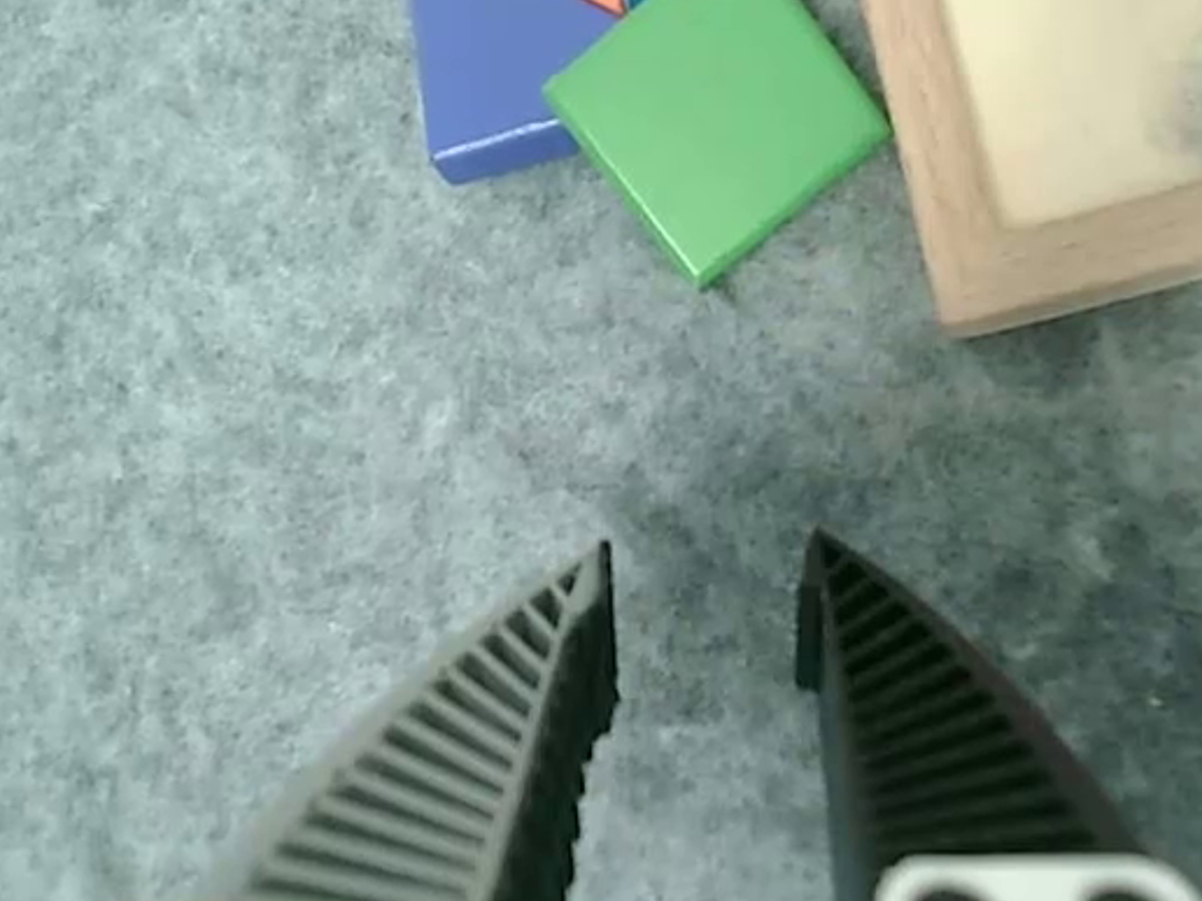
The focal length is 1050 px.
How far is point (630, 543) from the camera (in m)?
0.150
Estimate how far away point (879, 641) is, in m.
0.109
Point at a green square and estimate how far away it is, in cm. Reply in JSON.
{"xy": [718, 108], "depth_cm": 14.3}
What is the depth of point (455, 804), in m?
0.089
